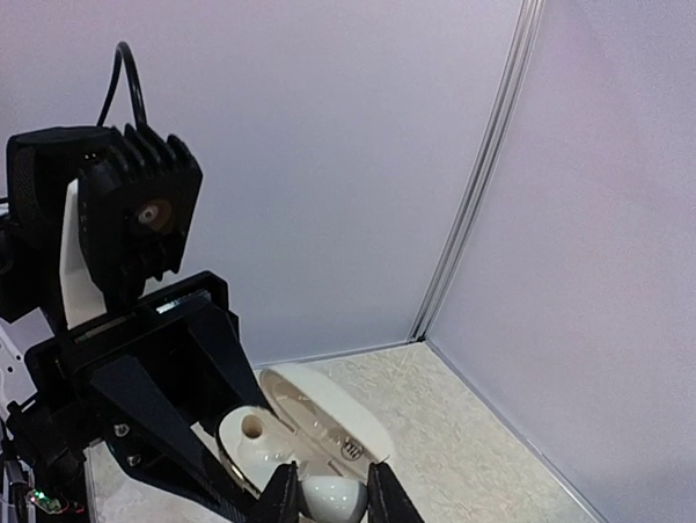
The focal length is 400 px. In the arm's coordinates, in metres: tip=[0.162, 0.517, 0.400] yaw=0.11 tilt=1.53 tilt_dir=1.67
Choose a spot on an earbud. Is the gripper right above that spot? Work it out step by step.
Earbud: pixel (331, 499)
Spot straight below the gripper: (327, 491)
Error right in the picture ≈ 0.001 m
Error up in the picture ≈ -0.002 m
Picture right, in the arm's axes = (cos(yaw), sin(yaw)) = (cos(0.11), sin(0.11)) = (0.994, 0.110)
Picture up, in the arm's axes = (-sin(yaw), cos(yaw)) = (-0.110, 0.994)
Move = error right × picture right + error up × picture up = 0.001 × (0.994, 0.110) + (-0.002) × (-0.110, 0.994) = (0.001, -0.002) m
Target = tip + move = (0.162, 0.517) + (0.001, -0.002) = (0.163, 0.515) m
Distance to move = √(0.001² + (-0.002)²) = 0.002 m
Lined up (within 0.02 m)? 0.002 < 0.02, so yes
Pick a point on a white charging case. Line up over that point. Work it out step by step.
White charging case: pixel (321, 429)
Spot straight below the gripper: (327, 491)
Error right in the picture ≈ -0.003 m
Error up in the picture ≈ 0.022 m
Picture right, in the arm's axes = (cos(yaw), sin(yaw)) = (cos(0.11), sin(0.11)) = (0.994, 0.110)
Picture up, in the arm's axes = (-sin(yaw), cos(yaw)) = (-0.110, 0.994)
Move = error right × picture right + error up × picture up = -0.003 × (0.994, 0.110) + 0.022 × (-0.110, 0.994) = (-0.005, 0.022) m
Target = tip + move = (0.162, 0.517) + (-0.005, 0.022) = (0.157, 0.539) m
Distance to move = √((-0.005)² + 0.022²) = 0.023 m
Lined up to begin with (within 0.02 m)? 0.023 ≥ 0.02, so no
